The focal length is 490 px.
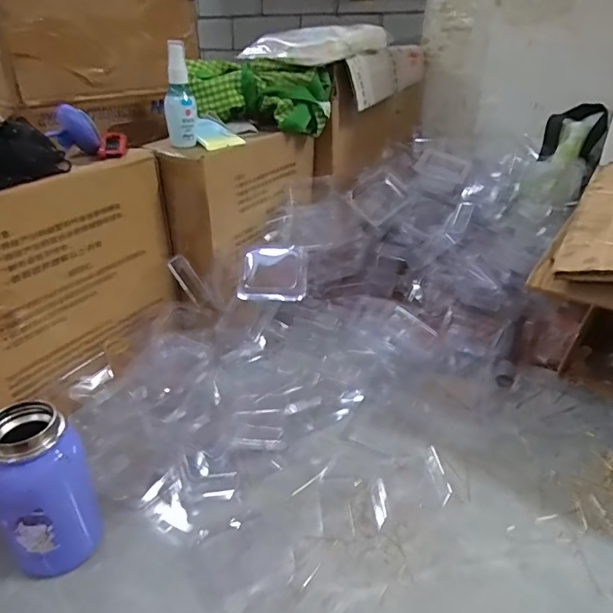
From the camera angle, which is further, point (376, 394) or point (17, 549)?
point (376, 394)

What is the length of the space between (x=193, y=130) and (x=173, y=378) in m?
0.321

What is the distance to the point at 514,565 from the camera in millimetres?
432

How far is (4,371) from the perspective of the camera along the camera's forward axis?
51.1 centimetres

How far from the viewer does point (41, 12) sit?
0.664 metres

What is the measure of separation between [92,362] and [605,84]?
93.5 centimetres

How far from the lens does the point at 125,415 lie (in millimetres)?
561

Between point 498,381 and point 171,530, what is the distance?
17.16 inches

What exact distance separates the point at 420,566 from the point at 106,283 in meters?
0.460

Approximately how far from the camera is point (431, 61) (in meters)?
1.010

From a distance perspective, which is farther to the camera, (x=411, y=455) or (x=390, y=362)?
(x=390, y=362)

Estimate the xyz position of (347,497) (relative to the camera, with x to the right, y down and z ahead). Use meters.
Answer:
(0.041, 0.190, 0.491)

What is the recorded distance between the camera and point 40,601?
0.400m

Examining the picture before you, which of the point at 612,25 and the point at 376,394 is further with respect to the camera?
the point at 612,25

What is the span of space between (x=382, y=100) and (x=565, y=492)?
2.127 ft

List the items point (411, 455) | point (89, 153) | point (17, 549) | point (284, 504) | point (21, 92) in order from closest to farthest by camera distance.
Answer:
point (17, 549) → point (284, 504) → point (411, 455) → point (89, 153) → point (21, 92)

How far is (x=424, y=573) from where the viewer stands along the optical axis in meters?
0.422

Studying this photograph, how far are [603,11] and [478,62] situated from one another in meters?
0.206

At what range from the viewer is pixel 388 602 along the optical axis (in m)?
0.400

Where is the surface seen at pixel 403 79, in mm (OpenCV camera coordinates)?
(177, -414, 904)

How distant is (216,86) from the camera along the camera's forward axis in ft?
2.358

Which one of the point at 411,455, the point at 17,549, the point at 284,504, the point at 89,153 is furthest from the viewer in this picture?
the point at 89,153

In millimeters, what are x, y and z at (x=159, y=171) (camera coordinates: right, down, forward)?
(-190, -175, 633)
